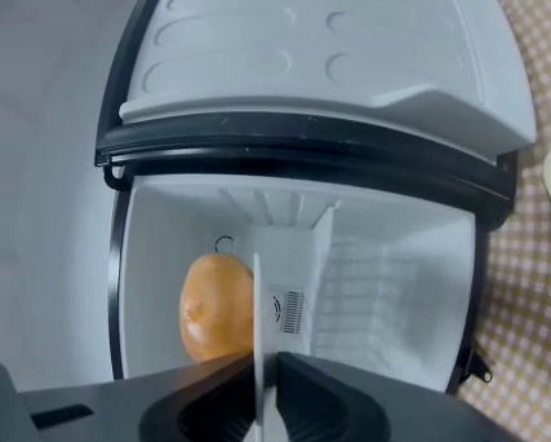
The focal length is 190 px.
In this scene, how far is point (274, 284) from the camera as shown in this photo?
0.399 m

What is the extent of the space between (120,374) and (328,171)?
1.242 ft

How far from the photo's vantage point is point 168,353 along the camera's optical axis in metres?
0.289

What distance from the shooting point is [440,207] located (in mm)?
186

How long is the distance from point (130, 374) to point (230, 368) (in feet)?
0.919

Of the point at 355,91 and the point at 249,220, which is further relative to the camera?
the point at 249,220

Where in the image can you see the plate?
(257, 336)

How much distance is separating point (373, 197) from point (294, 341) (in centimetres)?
35.1

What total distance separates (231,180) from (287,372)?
18.3cm

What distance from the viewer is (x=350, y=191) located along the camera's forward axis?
197 millimetres

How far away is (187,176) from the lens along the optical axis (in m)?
0.212

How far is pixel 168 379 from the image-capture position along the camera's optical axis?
2.19 inches

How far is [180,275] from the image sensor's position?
0.337m

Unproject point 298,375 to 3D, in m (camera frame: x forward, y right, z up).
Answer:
(0.073, 0.011, -0.071)

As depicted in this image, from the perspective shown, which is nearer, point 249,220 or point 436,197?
point 436,197

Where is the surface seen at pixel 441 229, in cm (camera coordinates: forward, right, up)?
(21.5, 22.0, -0.4)

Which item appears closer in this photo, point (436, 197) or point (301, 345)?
point (436, 197)

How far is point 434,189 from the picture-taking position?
0.565 feet

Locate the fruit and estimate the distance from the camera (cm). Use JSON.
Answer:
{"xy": [216, 309], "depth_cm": 10.0}
